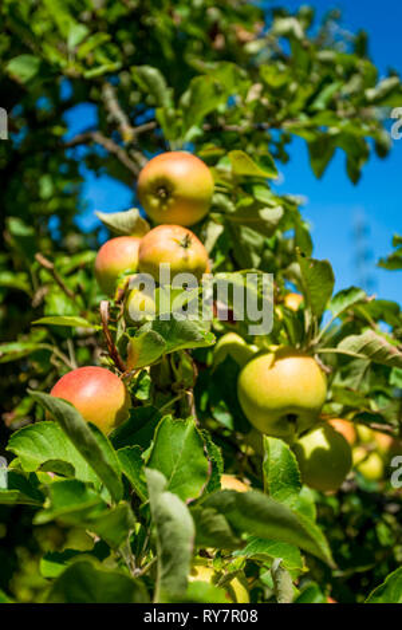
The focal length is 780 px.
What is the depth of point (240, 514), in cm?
48.9
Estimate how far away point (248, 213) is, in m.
0.82
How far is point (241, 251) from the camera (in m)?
0.87
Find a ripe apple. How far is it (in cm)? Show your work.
Pixel: (282, 392)
Edge pixels: (274, 436), (290, 349)
Size in pixels = √((290 − 274)² + (436 − 349)²) = 88 px
Physical size ≈ 8.1 cm
Depth = focal length × physical size / size in pixels = 780 × 8.1 / 88 = 71.8 cm
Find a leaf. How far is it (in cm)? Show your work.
Pixel: (170, 538)
Edge pixels: (161, 473), (177, 595)
Size in pixels = √((177 − 161)² + (595 − 473)²) = 123 px
Physical size ≈ 7.3 cm
Depth = focal length × physical size / size in pixels = 780 × 7.3 / 123 = 46.3 cm
